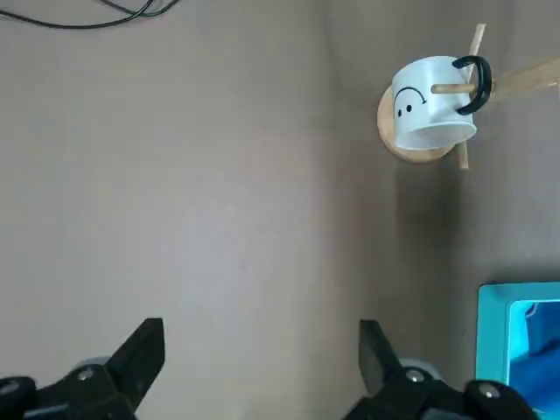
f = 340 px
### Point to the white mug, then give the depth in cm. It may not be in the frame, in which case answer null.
[433, 114], 37.9 cm

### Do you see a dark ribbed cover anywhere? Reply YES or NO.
NO

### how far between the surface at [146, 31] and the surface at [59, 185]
Roughly 31.0 cm

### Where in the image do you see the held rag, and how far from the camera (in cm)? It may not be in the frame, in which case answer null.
null

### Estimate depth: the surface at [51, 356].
Roughly 64.1 cm

